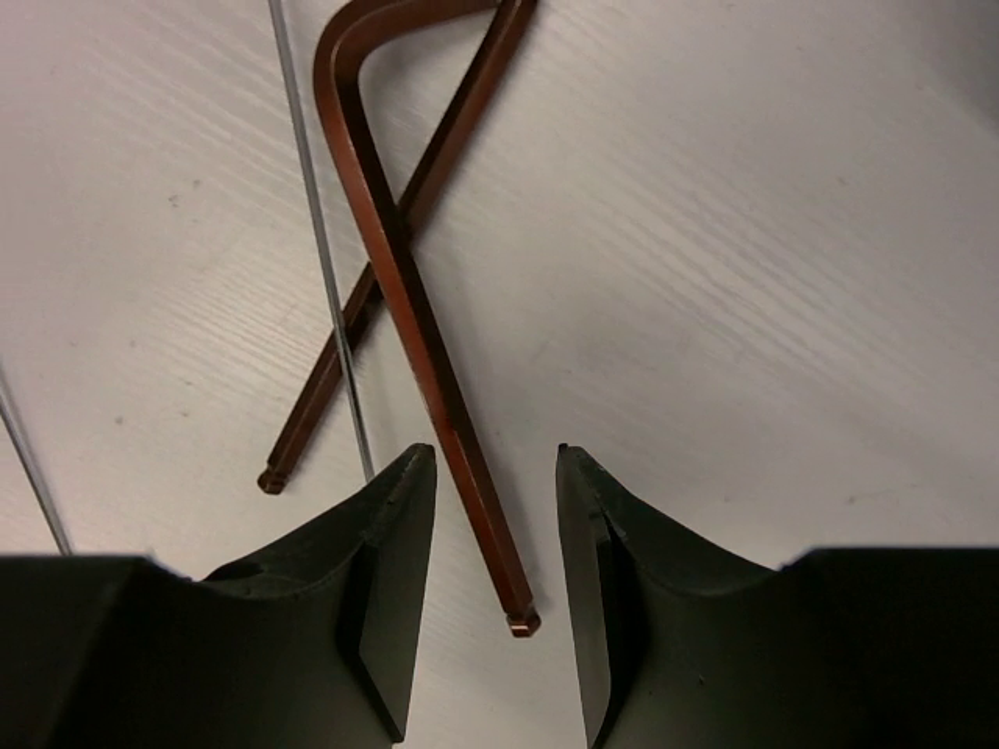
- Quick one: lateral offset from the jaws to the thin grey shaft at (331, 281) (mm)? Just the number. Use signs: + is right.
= -44
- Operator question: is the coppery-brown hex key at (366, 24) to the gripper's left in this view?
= Yes
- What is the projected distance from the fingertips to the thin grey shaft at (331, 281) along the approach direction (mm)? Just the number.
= 43
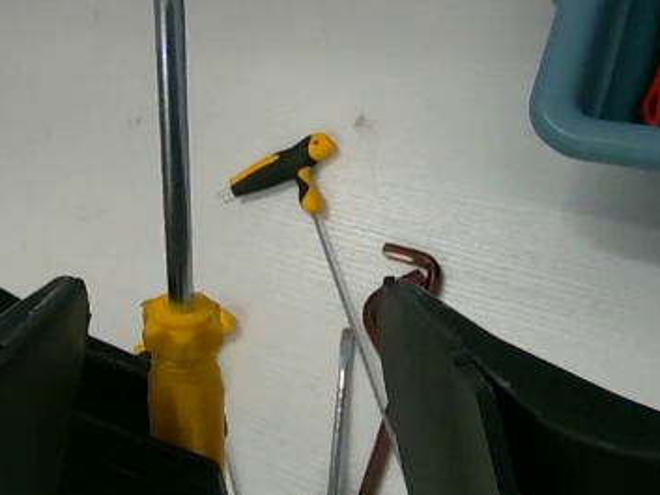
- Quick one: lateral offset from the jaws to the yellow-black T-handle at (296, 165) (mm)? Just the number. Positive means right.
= +44
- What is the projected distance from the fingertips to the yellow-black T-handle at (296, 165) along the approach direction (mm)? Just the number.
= 263
